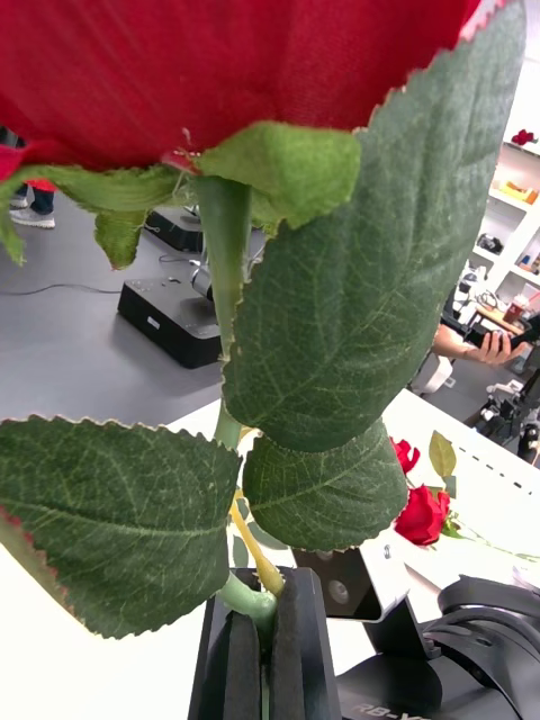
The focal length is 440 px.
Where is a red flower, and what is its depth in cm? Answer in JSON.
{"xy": [422, 519], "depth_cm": 56.6}
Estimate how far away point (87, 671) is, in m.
0.347
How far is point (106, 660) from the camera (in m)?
0.358
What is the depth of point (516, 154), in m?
4.248
